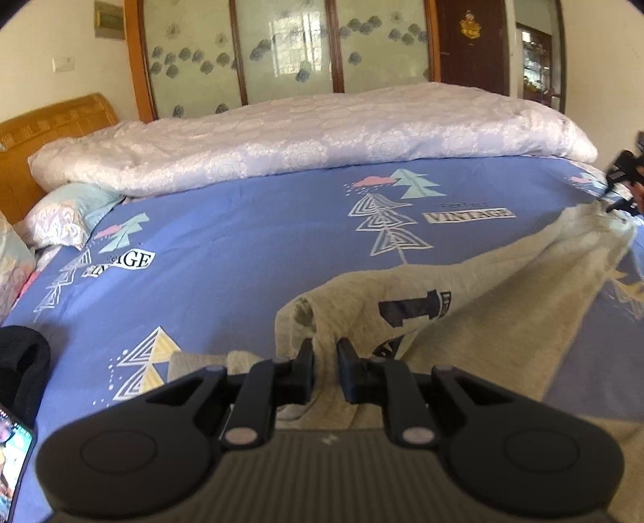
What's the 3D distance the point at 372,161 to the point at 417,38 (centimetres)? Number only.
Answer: 170.7
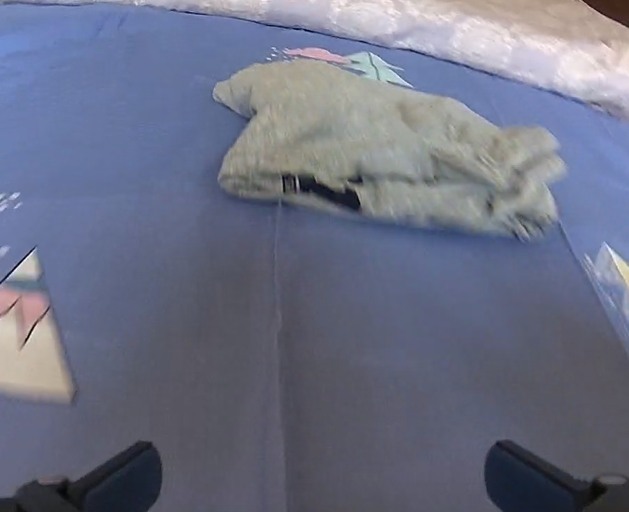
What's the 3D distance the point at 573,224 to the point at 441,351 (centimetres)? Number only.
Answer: 26.8
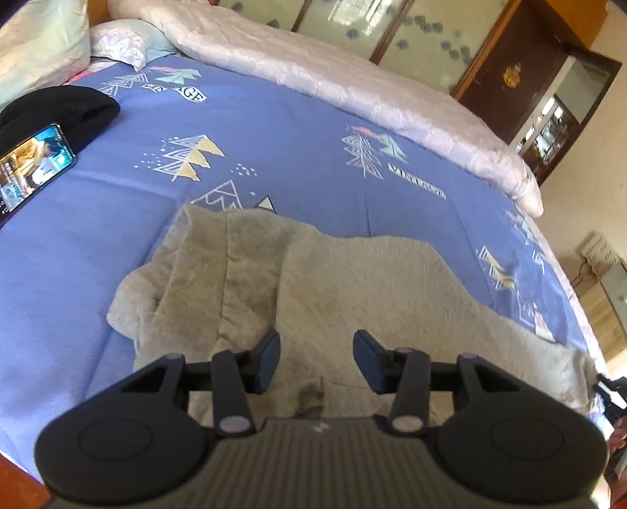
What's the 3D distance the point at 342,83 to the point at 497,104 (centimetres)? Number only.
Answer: 223.5
